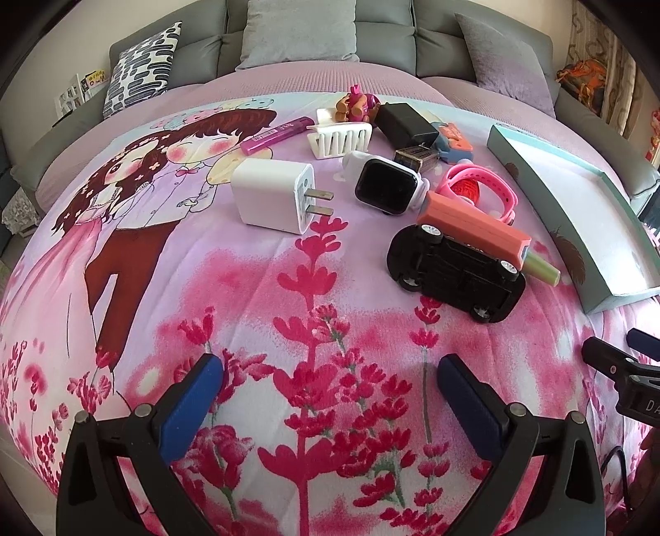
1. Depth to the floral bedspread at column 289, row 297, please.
About 127 millimetres.
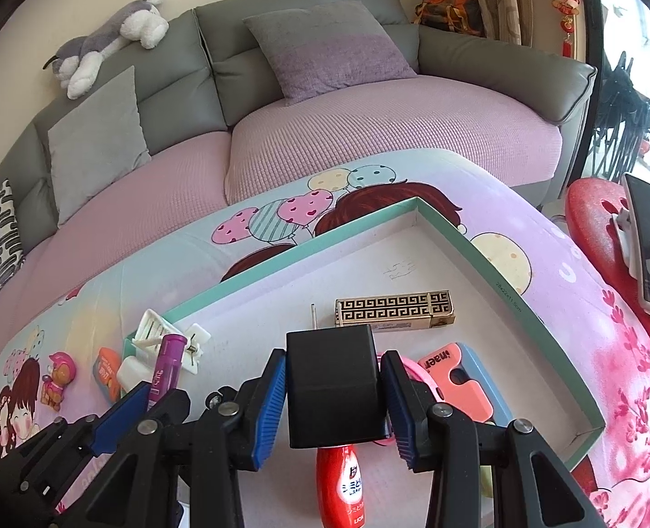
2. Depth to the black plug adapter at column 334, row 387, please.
About 103 millimetres.
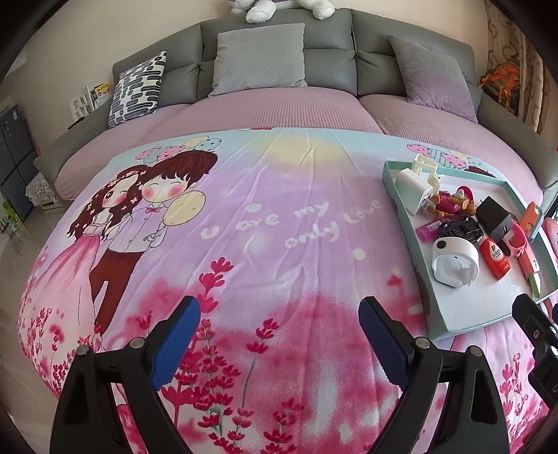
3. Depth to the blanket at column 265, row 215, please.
About 249 millimetres.
